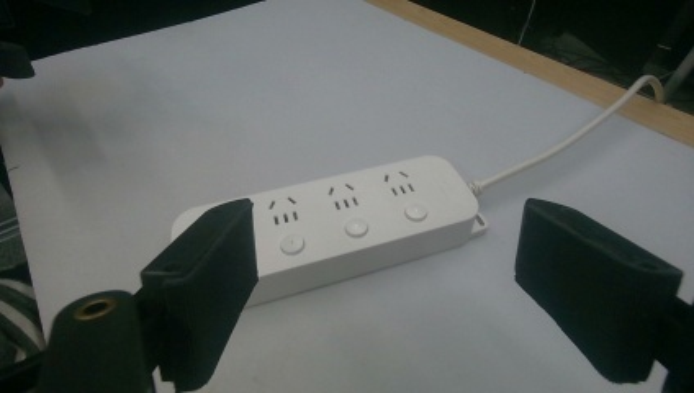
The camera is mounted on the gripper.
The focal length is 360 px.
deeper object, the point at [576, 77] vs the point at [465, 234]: point at [576, 77]
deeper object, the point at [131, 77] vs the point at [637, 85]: point at [131, 77]
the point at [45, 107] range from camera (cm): 37.6
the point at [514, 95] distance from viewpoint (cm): 39.3
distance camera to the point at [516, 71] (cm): 43.0
